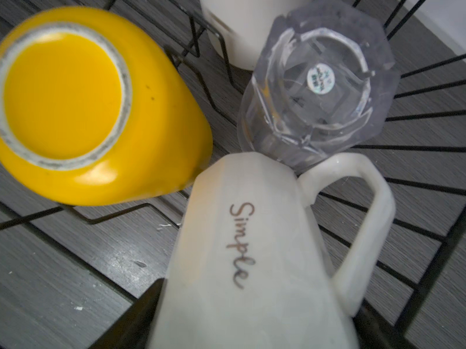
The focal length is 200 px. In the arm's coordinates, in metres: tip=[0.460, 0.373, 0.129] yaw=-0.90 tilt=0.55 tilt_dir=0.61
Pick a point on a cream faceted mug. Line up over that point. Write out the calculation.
Cream faceted mug: at (249, 257)
Going straight down, the gripper lands at: (249, 238)
Error right in the image: about -0.003 m
Error up in the image: about 0.024 m (measured parallel to the ground, though from here the point appears below the landing spot)
Image right, in the arm's axes = (cos(yaw), sin(yaw)) = (cos(-0.90), sin(-0.90)) = (0.622, -0.783)
Image up, in the arm's axes = (-sin(yaw), cos(yaw)) = (0.783, 0.622)
Move = error right * image right + error up * image up = -0.003 * (0.622, -0.783) + 0.024 * (0.783, 0.622) = (0.017, 0.017) m
New position = tip + move = (0.460, 0.373) + (0.017, 0.017) = (0.477, 0.390) m
Distance to move = sqrt(0.017^2 + 0.017^2) = 0.024 m
Lined up already (within 0.02 m)? 0.024 >= 0.02, so no
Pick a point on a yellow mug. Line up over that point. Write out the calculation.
Yellow mug: at (73, 103)
Going straight down, the gripper lands at: (249, 238)
Error right in the image: about -0.064 m
Error up in the image: about 0.072 m
Image right, in the arm's axes = (cos(yaw), sin(yaw)) = (cos(-0.90), sin(-0.90)) = (0.622, -0.783)
Image up, in the arm's axes = (-sin(yaw), cos(yaw)) = (0.783, 0.622)
Move = error right * image right + error up * image up = -0.064 * (0.622, -0.783) + 0.072 * (0.783, 0.622) = (0.017, 0.095) m
New position = tip + move = (0.460, 0.373) + (0.017, 0.095) = (0.477, 0.468) m
Distance to move = sqrt(0.017^2 + 0.095^2) = 0.097 m
Lined up already (within 0.02 m)? 0.097 >= 0.02, so no
